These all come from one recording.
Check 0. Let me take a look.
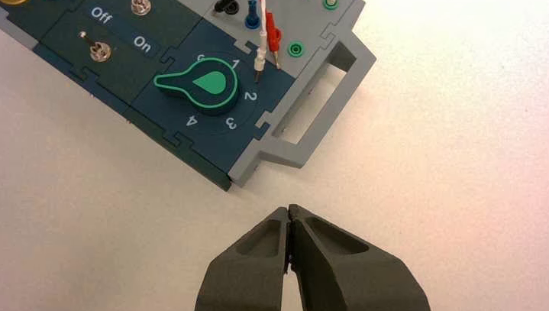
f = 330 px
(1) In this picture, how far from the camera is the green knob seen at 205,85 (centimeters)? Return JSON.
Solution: {"result_cm": 25.1}
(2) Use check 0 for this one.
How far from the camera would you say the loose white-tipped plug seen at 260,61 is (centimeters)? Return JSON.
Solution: {"result_cm": 25.4}
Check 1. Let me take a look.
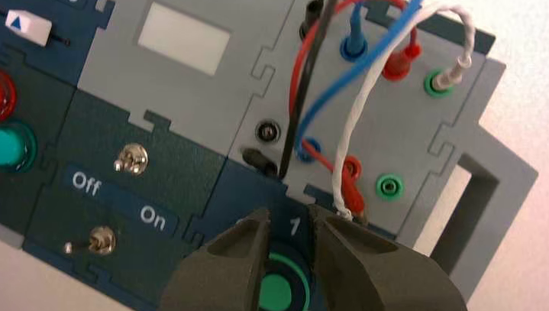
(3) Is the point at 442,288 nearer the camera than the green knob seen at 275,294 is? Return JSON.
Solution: {"result": true}
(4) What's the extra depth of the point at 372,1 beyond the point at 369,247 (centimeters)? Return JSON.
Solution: {"result_cm": 7.2}
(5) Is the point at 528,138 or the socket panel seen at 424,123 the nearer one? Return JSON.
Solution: {"result": "socket panel seen at 424,123"}
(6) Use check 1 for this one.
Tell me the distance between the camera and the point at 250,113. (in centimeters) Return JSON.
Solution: {"result_cm": 17.6}
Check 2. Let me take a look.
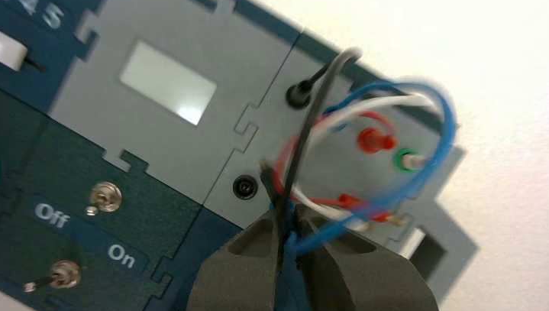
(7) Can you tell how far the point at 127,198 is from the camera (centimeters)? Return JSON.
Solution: {"result_cm": 18.2}
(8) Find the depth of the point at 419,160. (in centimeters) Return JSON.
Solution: {"result_cm": 17.6}
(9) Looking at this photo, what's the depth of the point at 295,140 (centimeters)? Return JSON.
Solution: {"result_cm": 17.7}
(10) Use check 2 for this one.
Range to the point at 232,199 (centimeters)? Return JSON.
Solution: {"result_cm": 18.2}
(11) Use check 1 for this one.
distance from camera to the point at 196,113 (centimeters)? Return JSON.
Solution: {"result_cm": 18.0}
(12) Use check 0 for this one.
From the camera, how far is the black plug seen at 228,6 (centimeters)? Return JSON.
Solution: {"result_cm": 28.4}
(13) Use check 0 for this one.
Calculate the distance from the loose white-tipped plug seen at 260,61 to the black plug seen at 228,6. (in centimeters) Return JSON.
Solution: {"result_cm": 7.1}
